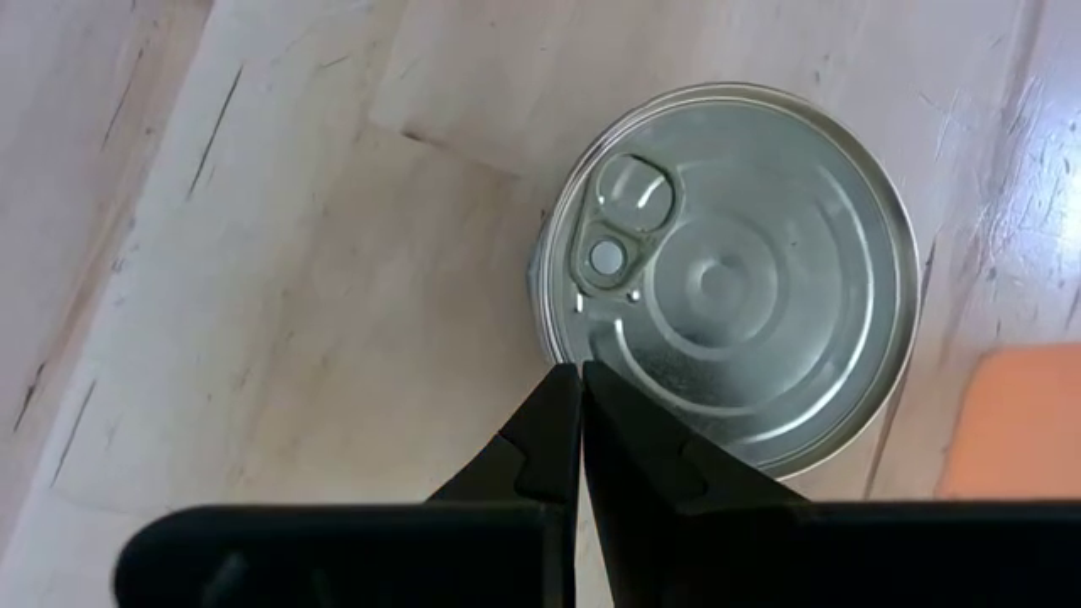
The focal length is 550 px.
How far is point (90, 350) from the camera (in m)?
0.136
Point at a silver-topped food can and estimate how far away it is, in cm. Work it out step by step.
Pixel: (742, 304)
Endpoints: (572, 173), (909, 353)
Size in the image = √((909 - 572)² + (353 - 173)²) = 382 px
Actual size ≈ 8.3 cm
Distance = focal length × actual size / size in the image = 550 × 8.3 / 382 = 12.0 cm
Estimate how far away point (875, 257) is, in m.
0.119
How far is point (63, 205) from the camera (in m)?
0.136
